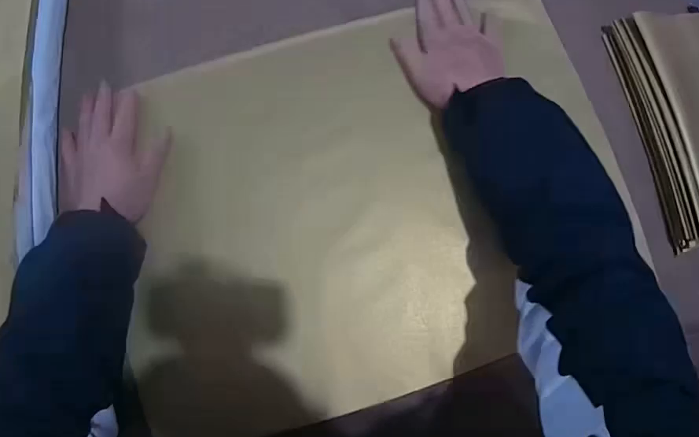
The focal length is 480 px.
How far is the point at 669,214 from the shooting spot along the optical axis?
42.0 cm

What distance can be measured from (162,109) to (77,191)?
111mm

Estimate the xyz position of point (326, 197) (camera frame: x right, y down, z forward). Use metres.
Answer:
(-0.020, -0.018, 0.423)

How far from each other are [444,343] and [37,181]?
39.2cm

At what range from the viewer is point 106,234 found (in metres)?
0.37

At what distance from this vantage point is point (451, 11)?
44.5 centimetres

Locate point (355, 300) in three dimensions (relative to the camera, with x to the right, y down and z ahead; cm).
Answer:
(0.5, 7.0, 40.8)

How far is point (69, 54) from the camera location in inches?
17.28

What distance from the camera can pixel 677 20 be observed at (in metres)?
0.43

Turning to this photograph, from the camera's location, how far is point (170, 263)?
0.40 metres

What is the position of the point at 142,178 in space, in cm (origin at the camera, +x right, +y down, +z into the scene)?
(-18.1, -3.3, 39.7)

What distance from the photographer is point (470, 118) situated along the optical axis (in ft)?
1.30

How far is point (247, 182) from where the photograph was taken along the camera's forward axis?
1.375 ft

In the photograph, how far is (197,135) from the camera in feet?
1.39

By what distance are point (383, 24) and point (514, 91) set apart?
155 mm

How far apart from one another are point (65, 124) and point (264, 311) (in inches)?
10.76

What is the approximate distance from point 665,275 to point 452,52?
321mm
